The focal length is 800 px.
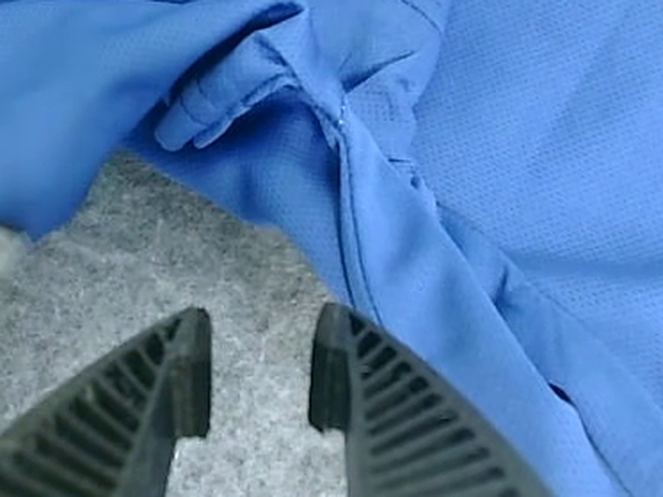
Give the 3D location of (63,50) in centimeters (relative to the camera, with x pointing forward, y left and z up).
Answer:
(16.3, 5.6, 4.1)

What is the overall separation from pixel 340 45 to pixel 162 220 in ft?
0.197

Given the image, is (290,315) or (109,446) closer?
(109,446)

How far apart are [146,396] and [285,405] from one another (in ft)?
0.281

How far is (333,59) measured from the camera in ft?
0.616

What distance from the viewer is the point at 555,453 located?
148 millimetres

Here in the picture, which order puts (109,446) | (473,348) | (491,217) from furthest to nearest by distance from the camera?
(491,217) → (473,348) → (109,446)

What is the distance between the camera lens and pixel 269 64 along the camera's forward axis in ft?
0.520

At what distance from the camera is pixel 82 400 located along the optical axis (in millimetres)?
105

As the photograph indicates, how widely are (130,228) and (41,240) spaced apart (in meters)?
0.022

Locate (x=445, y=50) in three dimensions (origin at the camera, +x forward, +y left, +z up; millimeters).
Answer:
(194, -28, 48)

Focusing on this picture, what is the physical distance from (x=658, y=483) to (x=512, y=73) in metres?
0.094

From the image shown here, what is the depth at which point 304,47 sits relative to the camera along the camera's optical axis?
0.160 metres

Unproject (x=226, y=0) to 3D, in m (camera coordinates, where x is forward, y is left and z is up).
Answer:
(0.157, 0.021, 0.049)

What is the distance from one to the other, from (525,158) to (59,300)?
115mm

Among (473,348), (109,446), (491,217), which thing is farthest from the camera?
(491,217)

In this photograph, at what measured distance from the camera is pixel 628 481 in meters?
0.159

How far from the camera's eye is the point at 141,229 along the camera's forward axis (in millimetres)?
192

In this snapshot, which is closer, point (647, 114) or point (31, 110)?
point (31, 110)

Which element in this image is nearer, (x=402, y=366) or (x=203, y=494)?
(x=402, y=366)

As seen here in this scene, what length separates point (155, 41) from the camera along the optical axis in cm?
15.5

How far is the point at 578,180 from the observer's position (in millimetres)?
189

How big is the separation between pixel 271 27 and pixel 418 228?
5.2cm
